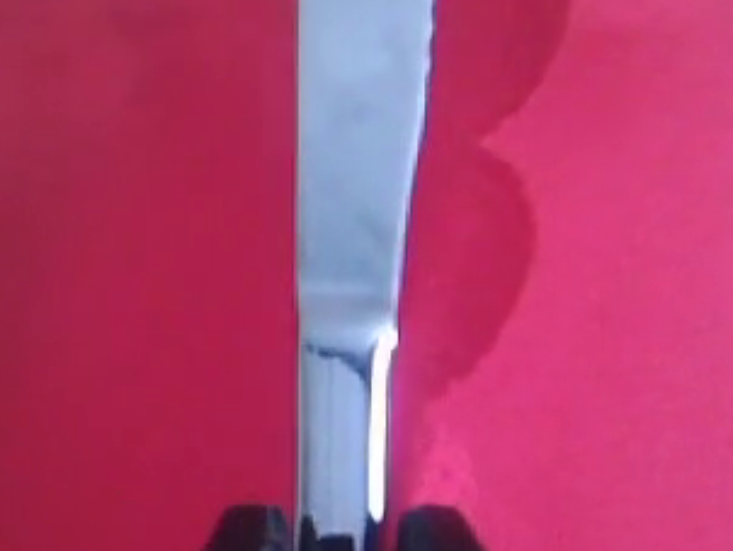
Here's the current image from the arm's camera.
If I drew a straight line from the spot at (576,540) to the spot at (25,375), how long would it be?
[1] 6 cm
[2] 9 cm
2
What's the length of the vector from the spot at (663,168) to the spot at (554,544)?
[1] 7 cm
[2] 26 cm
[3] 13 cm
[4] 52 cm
1
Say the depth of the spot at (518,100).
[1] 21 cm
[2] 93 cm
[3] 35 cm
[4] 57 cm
1
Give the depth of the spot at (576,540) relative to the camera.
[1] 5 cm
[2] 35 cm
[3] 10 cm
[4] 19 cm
4
